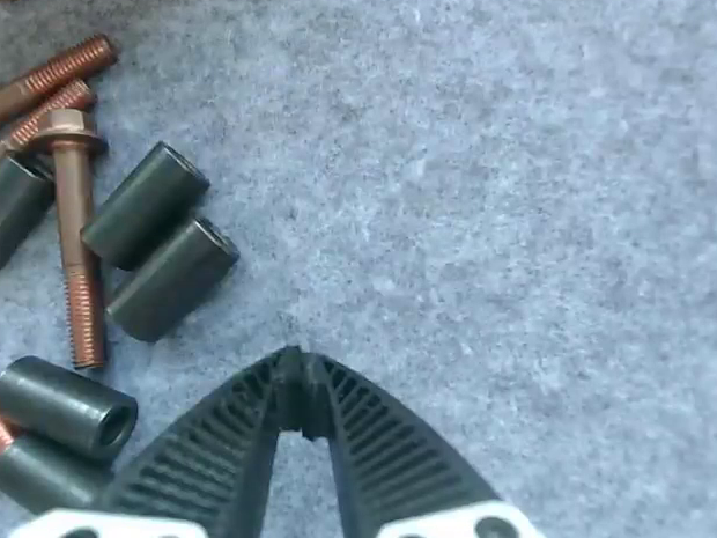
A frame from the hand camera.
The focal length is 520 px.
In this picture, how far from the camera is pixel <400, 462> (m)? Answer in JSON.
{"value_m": 0.09}

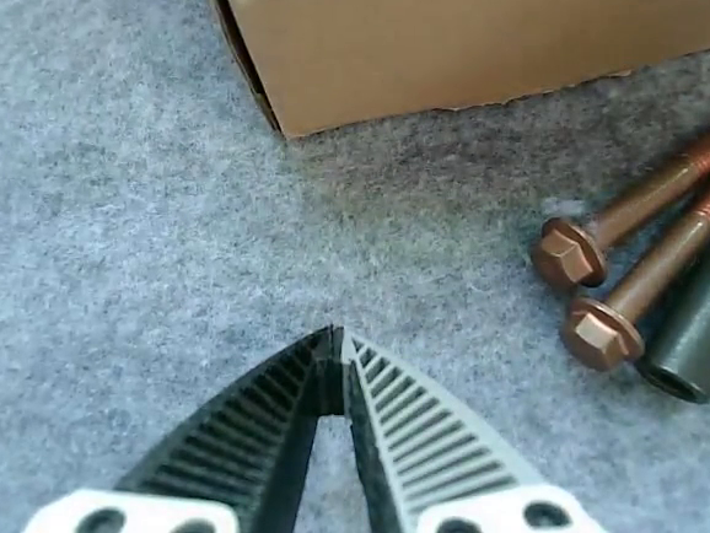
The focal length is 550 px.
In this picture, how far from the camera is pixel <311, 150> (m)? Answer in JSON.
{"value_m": 0.16}

